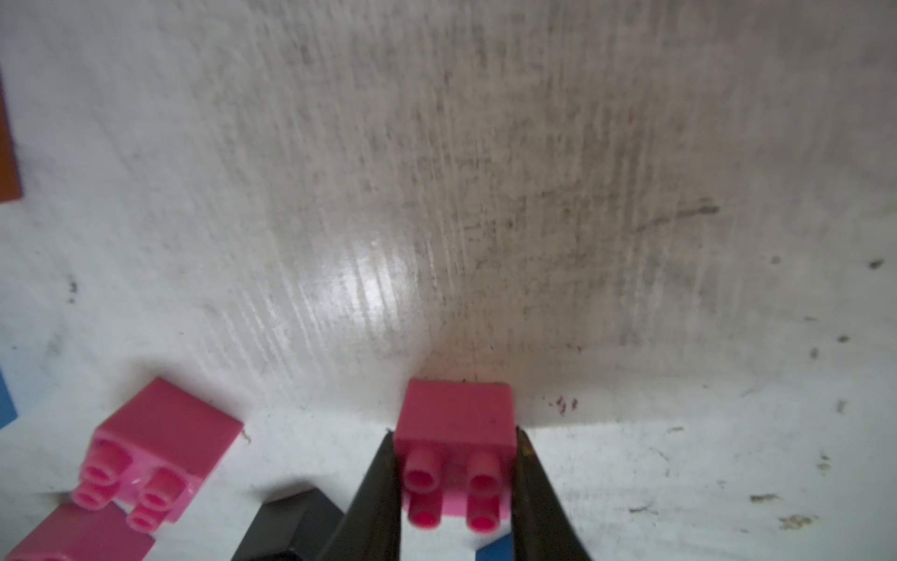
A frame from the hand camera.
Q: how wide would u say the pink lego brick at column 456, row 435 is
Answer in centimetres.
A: 3 centimetres.
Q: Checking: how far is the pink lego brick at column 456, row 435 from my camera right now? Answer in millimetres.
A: 83 millimetres.
